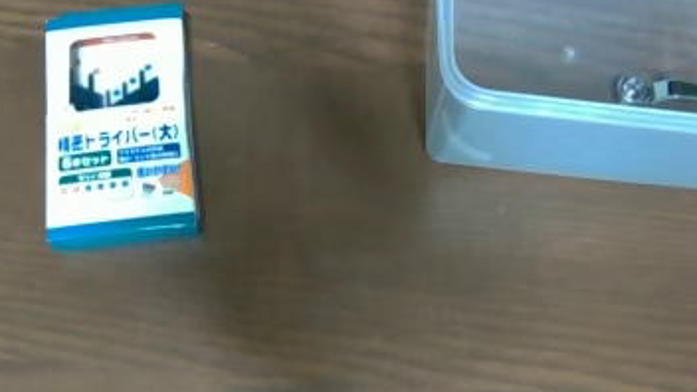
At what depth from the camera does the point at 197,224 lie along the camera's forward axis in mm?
329

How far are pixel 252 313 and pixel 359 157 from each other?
106 mm

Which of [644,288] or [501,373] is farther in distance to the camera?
[644,288]

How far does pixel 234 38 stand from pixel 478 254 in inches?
7.47

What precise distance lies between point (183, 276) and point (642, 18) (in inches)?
12.53

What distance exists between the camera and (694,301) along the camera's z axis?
352mm

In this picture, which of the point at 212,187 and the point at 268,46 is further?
the point at 268,46

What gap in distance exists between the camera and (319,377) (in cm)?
32.1

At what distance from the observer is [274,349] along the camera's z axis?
1.064 ft

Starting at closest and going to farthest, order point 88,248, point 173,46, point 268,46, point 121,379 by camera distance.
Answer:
point 121,379, point 88,248, point 173,46, point 268,46

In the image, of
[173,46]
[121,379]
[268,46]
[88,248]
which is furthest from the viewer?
[268,46]

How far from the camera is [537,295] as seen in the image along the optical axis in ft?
1.13

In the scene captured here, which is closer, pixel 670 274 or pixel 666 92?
pixel 670 274

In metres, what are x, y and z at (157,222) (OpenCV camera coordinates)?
(-0.098, 0.014, 0.321)

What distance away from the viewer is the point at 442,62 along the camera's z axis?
0.913ft

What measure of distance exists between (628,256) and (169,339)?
24.9 cm

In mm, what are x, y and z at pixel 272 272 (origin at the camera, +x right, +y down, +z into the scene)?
(-41, 40, 338)

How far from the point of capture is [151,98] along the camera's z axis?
343 millimetres

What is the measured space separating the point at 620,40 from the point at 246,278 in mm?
268

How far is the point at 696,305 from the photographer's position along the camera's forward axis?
351mm

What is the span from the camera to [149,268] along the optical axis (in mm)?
333

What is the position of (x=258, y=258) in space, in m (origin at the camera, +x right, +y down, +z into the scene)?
(-0.049, 0.033, 0.340)

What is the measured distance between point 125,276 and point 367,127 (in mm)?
157
